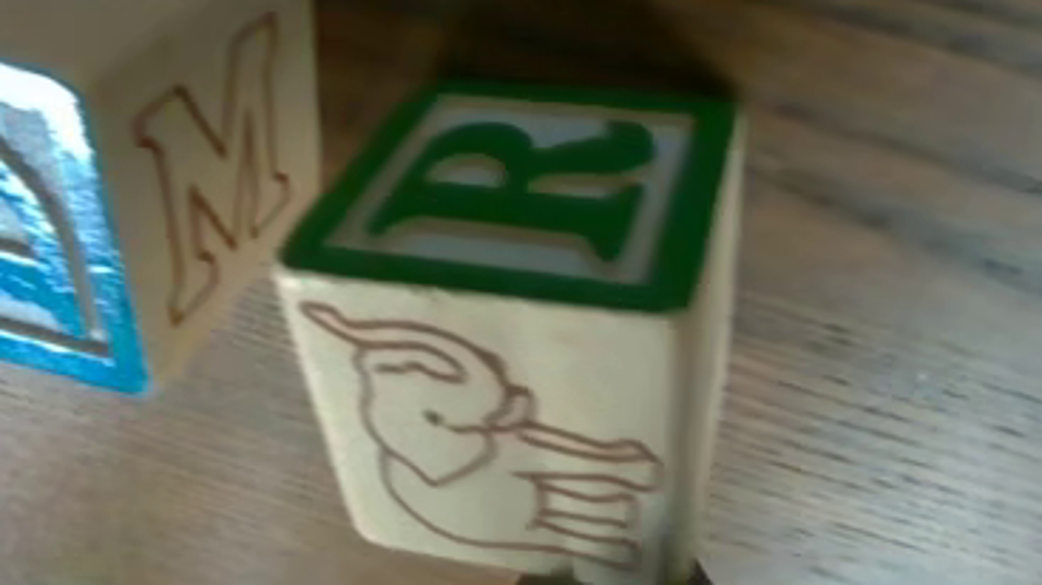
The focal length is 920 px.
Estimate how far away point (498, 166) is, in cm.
7.3
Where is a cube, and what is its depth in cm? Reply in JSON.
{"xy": [509, 259], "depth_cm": 6.5}
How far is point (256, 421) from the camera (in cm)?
12.3
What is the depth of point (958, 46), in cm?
7.3
